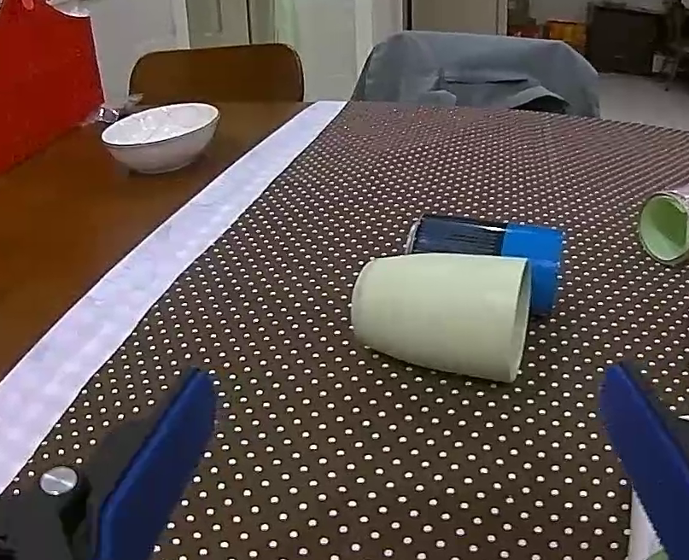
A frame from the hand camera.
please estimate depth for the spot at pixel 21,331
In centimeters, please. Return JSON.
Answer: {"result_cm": 39.5}
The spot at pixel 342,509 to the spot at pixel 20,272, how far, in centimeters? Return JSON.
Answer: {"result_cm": 41.5}
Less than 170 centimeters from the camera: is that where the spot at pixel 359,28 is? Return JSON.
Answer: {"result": false}
